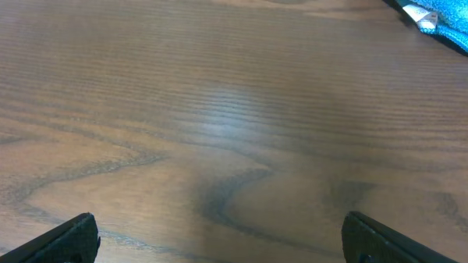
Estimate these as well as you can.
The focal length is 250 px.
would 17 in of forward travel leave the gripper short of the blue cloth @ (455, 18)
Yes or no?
No.

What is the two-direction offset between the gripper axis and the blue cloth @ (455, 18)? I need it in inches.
8.4 in right; 3.0 in up.

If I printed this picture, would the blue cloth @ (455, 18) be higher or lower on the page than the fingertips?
Higher.

